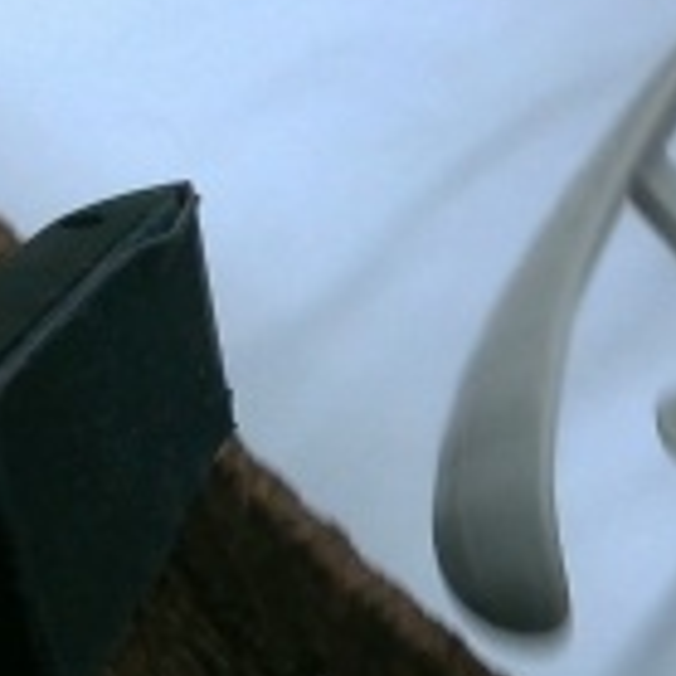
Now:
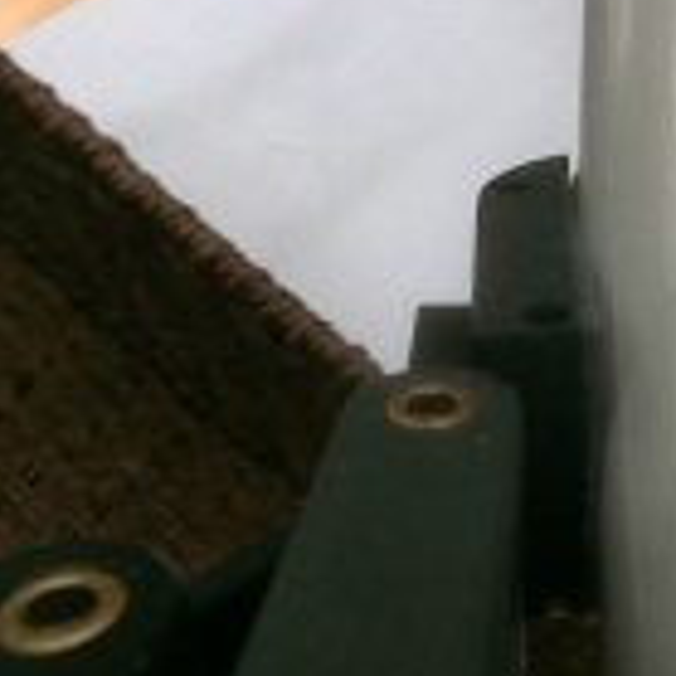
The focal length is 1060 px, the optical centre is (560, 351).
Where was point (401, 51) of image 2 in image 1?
[274, 22]
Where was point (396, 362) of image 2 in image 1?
[228, 336]
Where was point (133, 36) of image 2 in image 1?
out of view
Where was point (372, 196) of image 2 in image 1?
[224, 167]
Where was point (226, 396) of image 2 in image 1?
hidden
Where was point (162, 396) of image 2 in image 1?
out of view
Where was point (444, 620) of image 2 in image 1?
on the gripper
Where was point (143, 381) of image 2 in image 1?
out of view
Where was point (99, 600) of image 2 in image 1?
on the gripper
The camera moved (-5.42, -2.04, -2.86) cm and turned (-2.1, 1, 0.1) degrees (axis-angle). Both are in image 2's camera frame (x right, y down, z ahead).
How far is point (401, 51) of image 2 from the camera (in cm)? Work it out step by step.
In image 1: (274, 22)
Lens distortion: small
Corrected for the turn = (274, 22) rotated by (2.1, -1, -0.1) degrees = (250, -22)
Disparity in x = 250 - 401 = -151 px
Pixels from centre = 250 - 560 = -310 px
Depth = (focal length * move right - pixels from centre * move ahead) / disparity = (1060 * (-5.42) - (-310) * (-2.86)) / (-151) = (-5745.2 - 886.6) / (-151) = -6631.8 / (-151) = 43.9 cm
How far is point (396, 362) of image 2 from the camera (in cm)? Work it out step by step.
In image 1: (228, 336)
Lens distortion: small
Corrected for the turn = (228, 336) rotated by (2.1, -1, -0.1) degrees = (207, 298)
Disparity in x = 207 - 396 = -189 px
Pixels from centre = 207 - 560 = -353 px
Depth = (focal length * move right - pixels from centre * move ahead) / disparity = (1060 * (-5.42) - (-353) * (-2.86)) / (-189) = (-5745.2 - 1009.58) / (-189) = -6754.78 / (-189) = 35.7 cm
